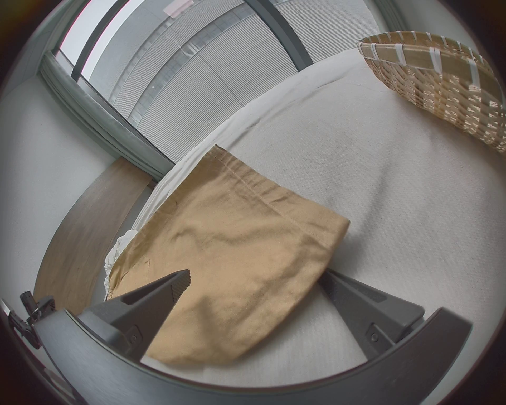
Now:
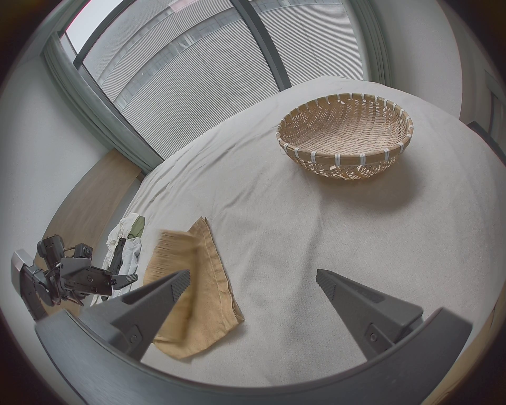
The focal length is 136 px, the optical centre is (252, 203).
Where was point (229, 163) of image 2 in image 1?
[253, 143]
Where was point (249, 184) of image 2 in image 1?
[318, 172]
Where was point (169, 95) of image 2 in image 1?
[174, 91]
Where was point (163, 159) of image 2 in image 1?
[175, 163]
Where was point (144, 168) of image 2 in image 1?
[155, 175]
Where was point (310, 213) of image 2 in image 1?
out of view
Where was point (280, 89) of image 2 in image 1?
[300, 69]
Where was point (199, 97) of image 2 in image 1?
[207, 88]
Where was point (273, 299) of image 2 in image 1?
out of view
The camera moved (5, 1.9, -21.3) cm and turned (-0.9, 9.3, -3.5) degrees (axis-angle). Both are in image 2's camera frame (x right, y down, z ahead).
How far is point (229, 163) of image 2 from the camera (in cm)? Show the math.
Same point in image 1: (253, 143)
Lens distortion: small
Without the rotation = (253, 143) rotated by (0.9, -9.3, 3.5) degrees = (235, 139)
Disparity in y = 139 - 163 = -24 px
Pixels from centre = 139 - 203 = -64 px
Depth = (focal length × move down - pixels from centre × move ahead) / disparity = (136 × 1.9 - (-64) × (-21.3)) / (-24) = (258.4 - 1363.2) / (-24) = -1104.8 / (-24) = 46.0 cm
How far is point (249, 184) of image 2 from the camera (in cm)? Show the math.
Same point in image 1: (318, 172)
Lens distortion: too large to triangulate
Depth ≈ 33.7 cm
